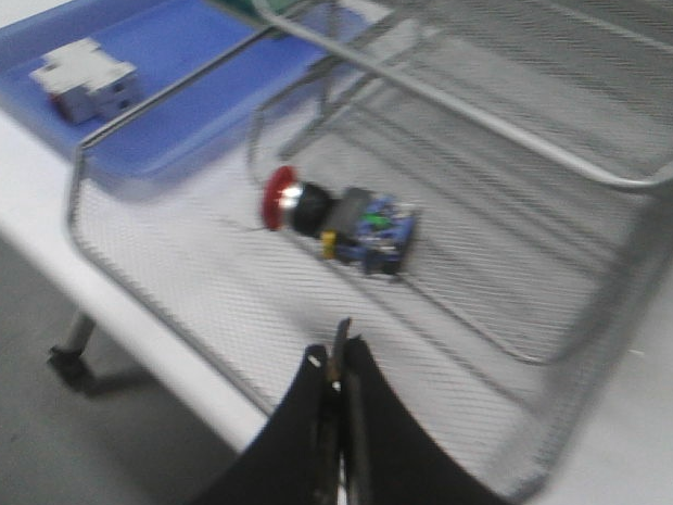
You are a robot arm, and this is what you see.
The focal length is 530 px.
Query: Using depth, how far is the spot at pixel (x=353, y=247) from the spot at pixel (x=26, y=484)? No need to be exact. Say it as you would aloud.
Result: one thousand fifty-five millimetres
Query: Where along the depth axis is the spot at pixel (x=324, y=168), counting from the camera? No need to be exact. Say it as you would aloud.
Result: four hundred fifty-two millimetres
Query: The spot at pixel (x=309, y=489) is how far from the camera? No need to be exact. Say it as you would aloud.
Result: sixty-six millimetres
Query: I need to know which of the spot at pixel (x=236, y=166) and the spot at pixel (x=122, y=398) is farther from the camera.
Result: the spot at pixel (x=122, y=398)
